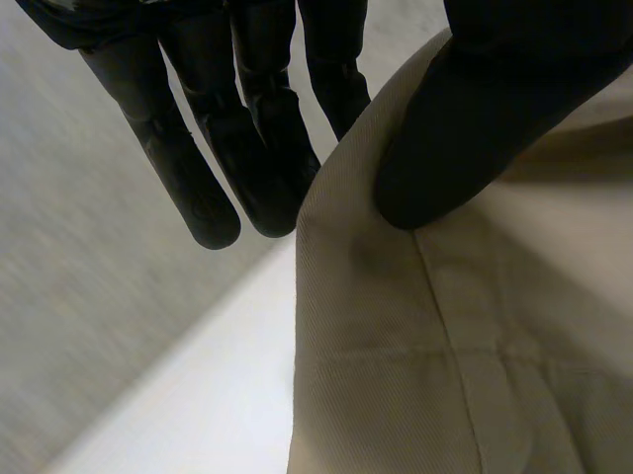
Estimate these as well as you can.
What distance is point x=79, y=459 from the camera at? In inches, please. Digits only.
18.5

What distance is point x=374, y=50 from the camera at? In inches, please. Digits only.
25.5

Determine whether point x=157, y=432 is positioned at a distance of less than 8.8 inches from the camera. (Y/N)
N

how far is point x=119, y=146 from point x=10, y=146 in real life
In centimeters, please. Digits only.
11.9

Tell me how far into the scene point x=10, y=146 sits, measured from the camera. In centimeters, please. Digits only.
46.6

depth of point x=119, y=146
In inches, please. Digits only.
20.1

